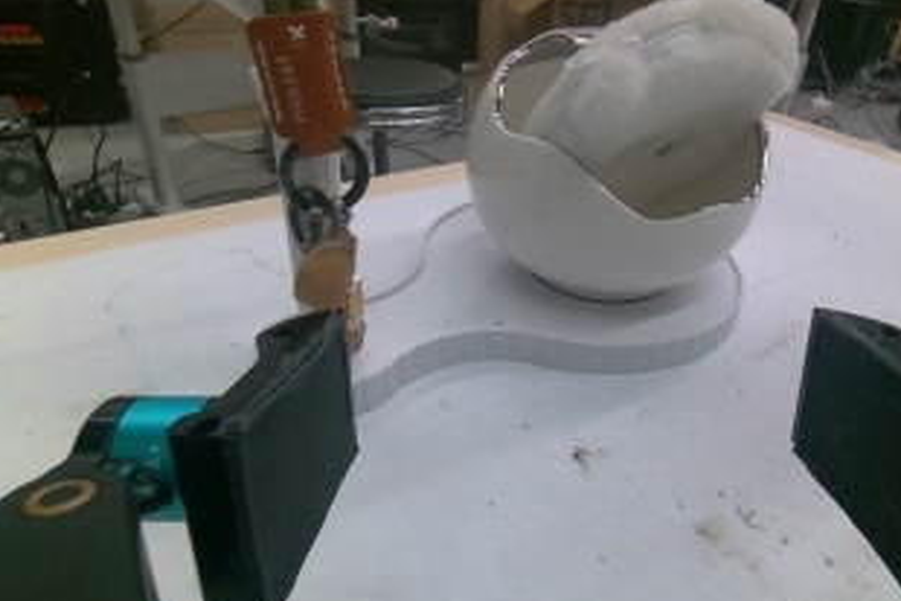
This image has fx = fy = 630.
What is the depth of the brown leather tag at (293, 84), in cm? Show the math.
Real size ≈ 2.4 cm
Opposite edges: (264, 90), (344, 75)
Apparent size = √((344 − 264)² + (90 − 75)²) = 81 px
Distance = focal length × real size / apparent size = 630 × 2.4 / 81 = 18.7 cm
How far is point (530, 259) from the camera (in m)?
0.277
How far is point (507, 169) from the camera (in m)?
0.252
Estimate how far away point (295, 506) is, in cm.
8.0
